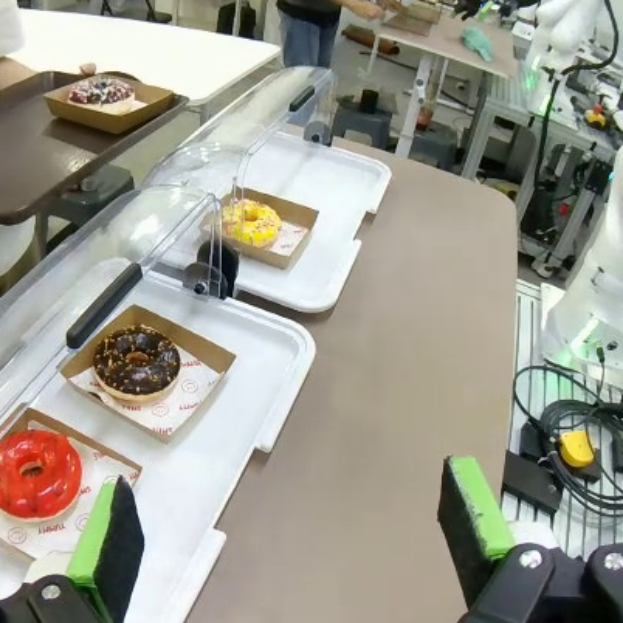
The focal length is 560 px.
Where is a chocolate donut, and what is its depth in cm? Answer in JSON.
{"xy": [135, 363], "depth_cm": 58.1}
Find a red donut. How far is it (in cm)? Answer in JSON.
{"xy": [31, 474], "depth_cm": 46.8}
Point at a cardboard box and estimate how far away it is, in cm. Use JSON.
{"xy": [166, 416], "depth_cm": 55.8}
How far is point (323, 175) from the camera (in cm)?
95.8
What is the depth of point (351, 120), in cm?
238.8
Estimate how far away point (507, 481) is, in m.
0.71
